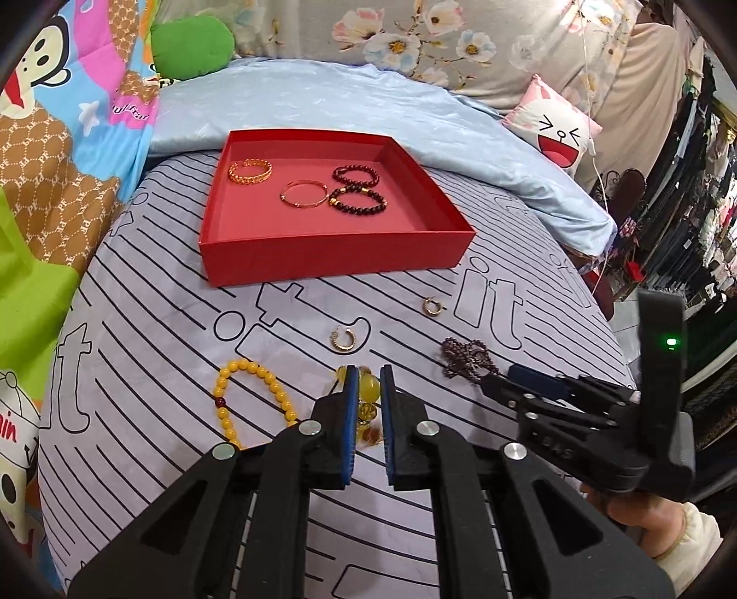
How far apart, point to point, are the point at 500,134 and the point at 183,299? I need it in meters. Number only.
0.995
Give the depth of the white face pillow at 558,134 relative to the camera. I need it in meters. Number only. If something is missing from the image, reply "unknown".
0.791
